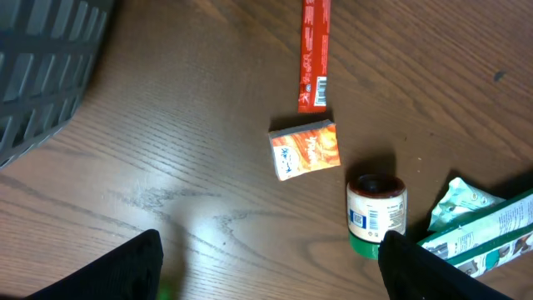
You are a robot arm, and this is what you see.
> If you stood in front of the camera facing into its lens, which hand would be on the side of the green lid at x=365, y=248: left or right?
left
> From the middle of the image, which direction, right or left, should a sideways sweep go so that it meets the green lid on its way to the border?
right
